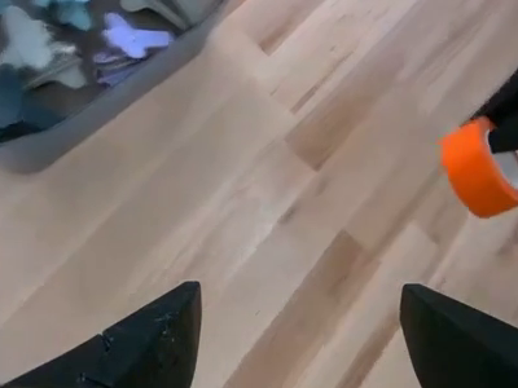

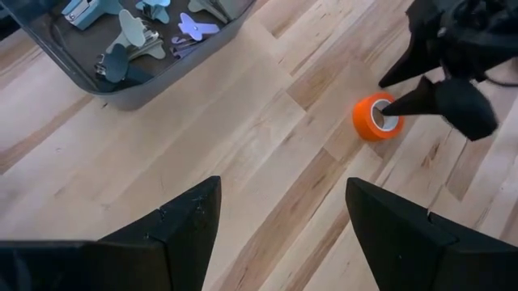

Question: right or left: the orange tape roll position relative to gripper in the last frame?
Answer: Right

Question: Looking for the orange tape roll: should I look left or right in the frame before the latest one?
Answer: Right

